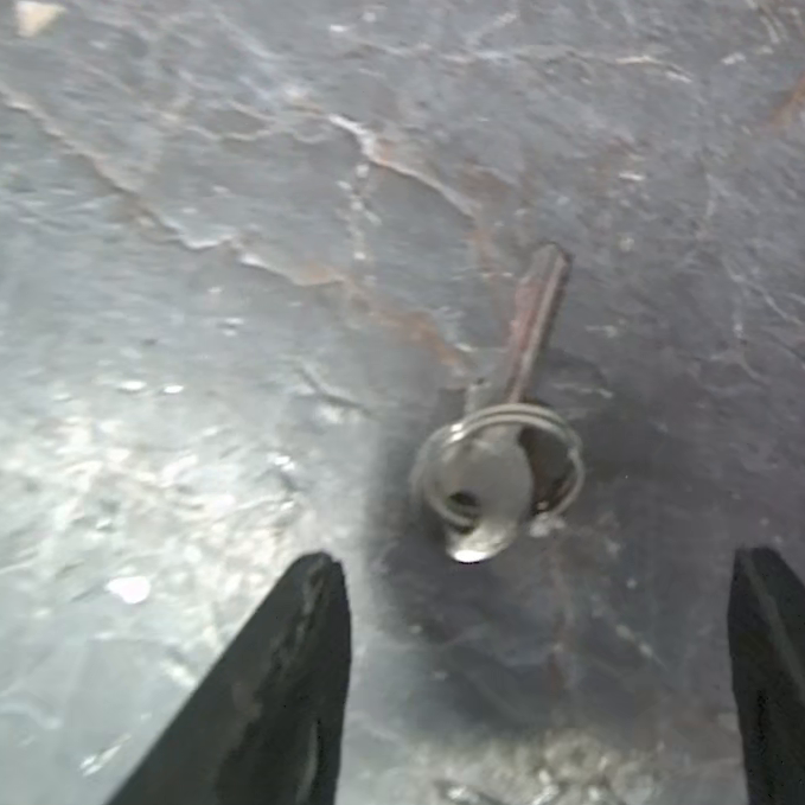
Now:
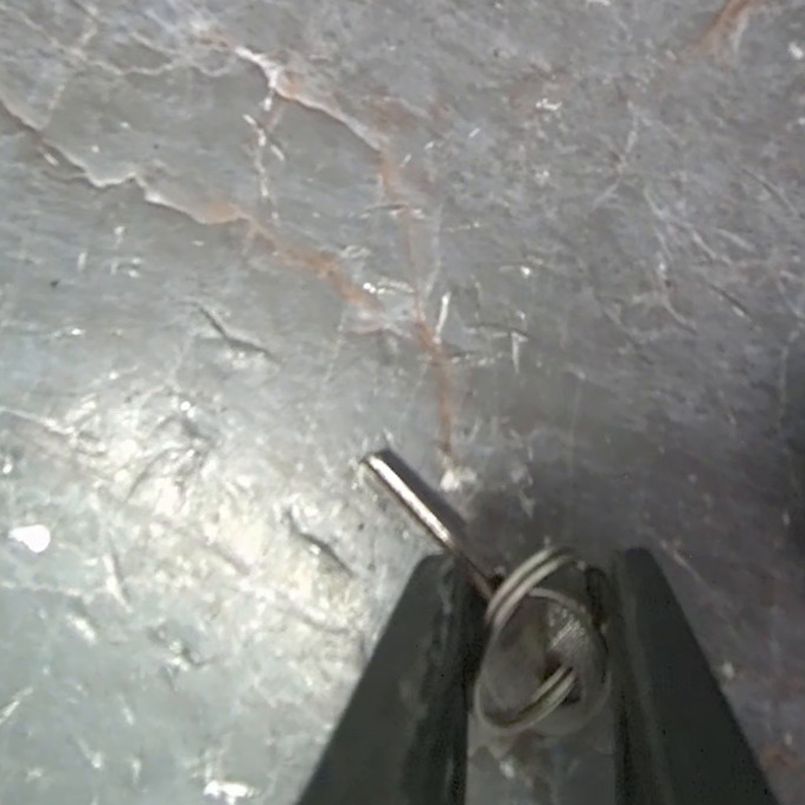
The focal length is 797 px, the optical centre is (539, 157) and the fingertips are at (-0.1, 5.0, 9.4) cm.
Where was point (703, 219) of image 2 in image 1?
[775, 284]
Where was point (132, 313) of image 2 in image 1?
[228, 371]
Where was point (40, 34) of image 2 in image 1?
[133, 99]
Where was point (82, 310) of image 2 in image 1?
[178, 368]
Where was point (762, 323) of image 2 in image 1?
out of view
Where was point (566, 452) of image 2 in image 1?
[648, 499]
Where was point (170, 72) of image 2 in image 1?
[265, 138]
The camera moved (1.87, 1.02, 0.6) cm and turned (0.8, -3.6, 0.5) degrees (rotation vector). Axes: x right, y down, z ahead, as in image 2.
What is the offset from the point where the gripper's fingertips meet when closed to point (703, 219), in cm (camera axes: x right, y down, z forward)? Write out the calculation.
Match in image 1: (775, 284)
Lens distortion: small
With the camera's turn undone = (775, 284) rotated by (-0.8, 3.6, -0.5) degrees = (832, 296)
Shift in x = 832 - 703 = 129 px
Pixels from centre = 832 - 539 = 293 px
Depth = (focal length * move right - pixels from centre * move ahead) / shift = (797 * 1.87 - 293 * 0.6) / 129 = (1490.39 - 175.8) / 129 = 1314.59 / 129 = 10.2 cm
Right of the camera = (x - centre x) * depth / focal length = (703 - 539) * 10.2 / 797 = 2.1 cm
Down from the camera = (y - centre y) * depth / focal length = (219 - 157) * 10.2 / 797 = 0.8 cm
From the fingertips = (right, down, depth) - fingertips = (2.1, 0.8, 10.2) - (-0.1, 5.0, 9.4) = (2.2, -4.2, 0.8) cm
Between the fingers? no
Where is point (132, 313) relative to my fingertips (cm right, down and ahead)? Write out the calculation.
Match in image 1: (228, 371)
Lens distortion: small
With the camera's turn undone = (228, 371) rotated by (-0.8, 3.6, -0.5) degrees = (285, 381)
Shift in x = 285 - 132 = 153 px
Pixels from centre = 285 - 539 = -254 px
Depth = (focal length * move right - pixels from centre * move ahead) / shift = (797 * 1.87 - (-254) * 0.6) / 153 = (1490.39 - (-152.4)) / 153 = 1642.79 / 153 = 10.7 cm
Right of the camera = (x - centre x) * depth / focal length = (132 - 539) * 10.7 / 797 = -5.5 cm
Down from the camera = (y - centre y) * depth / focal length = (313 - 157) * 10.7 / 797 = 2.1 cm
From the fingertips = (right, down, depth) - fingertips = (-5.5, 2.1, 10.7) - (-0.1, 5.0, 9.4) = (-5.4, -2.9, 1.3) cm
Between the fingers? no
